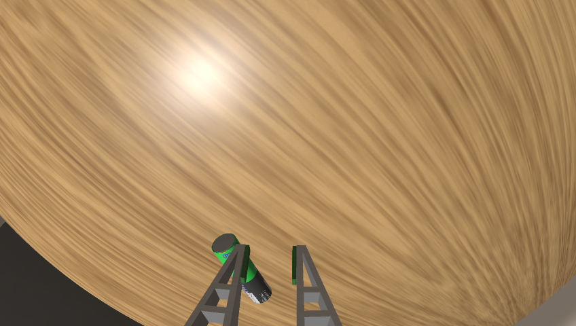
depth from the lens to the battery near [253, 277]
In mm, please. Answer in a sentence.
It's roughly 172 millimeters from the lens.
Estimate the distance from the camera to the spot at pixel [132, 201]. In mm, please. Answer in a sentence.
The camera is 159 millimeters from the spot at pixel [132, 201].
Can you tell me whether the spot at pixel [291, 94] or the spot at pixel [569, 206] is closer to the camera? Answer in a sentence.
The spot at pixel [291, 94] is nearer.
